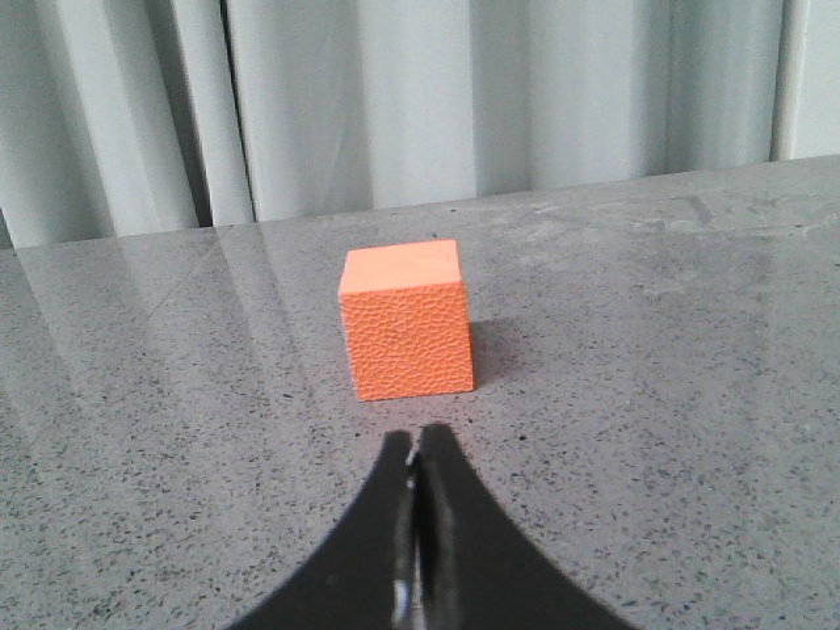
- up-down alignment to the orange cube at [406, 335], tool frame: Down by 5.3 cm.
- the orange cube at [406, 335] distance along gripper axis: 18.5 cm.
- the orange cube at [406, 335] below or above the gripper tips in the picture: Above.
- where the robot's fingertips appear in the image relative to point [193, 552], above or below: Above.
